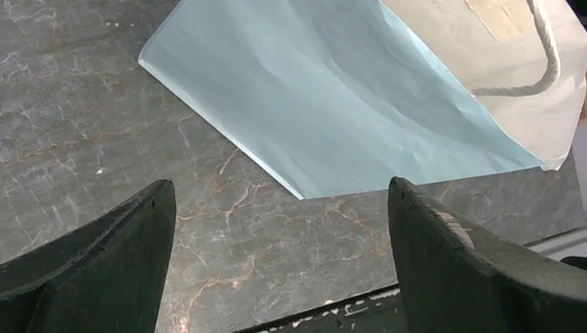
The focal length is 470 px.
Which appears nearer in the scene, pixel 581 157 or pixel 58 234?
pixel 58 234

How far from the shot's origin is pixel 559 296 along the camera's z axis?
6.1cm

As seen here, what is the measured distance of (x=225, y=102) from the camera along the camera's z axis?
1.288ft

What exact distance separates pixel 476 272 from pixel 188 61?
1.054ft

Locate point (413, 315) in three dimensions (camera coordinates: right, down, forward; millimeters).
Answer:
(30, 37, 122)

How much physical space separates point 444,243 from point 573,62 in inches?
10.69

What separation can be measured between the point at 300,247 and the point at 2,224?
268 mm

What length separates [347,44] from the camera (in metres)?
0.251

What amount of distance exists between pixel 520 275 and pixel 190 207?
0.382 metres

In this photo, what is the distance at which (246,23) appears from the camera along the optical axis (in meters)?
0.283

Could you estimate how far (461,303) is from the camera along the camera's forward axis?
0.090 meters

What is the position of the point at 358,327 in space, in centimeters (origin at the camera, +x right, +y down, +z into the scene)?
(6.9, 17.2, 52.0)

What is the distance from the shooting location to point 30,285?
0.237ft

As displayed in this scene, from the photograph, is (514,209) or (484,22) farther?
(514,209)

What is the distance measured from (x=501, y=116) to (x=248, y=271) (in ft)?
0.881

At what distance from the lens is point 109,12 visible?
1.340ft

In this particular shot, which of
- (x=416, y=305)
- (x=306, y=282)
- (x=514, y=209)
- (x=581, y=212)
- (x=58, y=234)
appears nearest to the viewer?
(x=416, y=305)

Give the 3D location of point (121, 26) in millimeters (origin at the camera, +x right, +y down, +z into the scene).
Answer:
(-156, -126, 414)

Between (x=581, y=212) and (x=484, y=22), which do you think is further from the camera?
(x=581, y=212)

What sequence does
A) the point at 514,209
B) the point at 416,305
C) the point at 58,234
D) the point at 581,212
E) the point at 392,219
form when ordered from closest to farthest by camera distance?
1. the point at 416,305
2. the point at 392,219
3. the point at 58,234
4. the point at 514,209
5. the point at 581,212

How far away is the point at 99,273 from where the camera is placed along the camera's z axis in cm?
8.8

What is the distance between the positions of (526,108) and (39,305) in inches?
12.41

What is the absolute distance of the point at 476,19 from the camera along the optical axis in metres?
0.341
